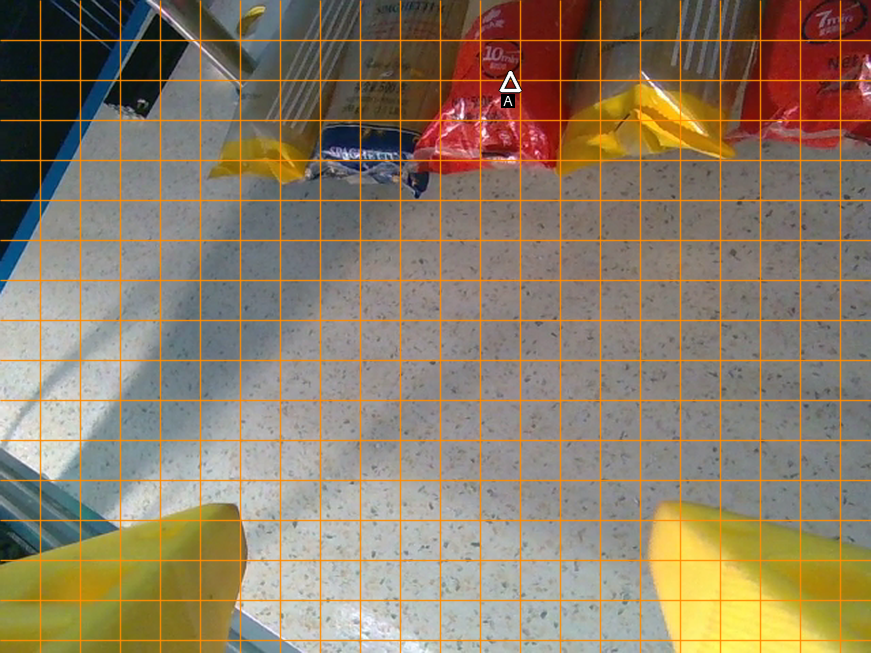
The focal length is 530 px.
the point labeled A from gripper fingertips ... 21.3 cm.
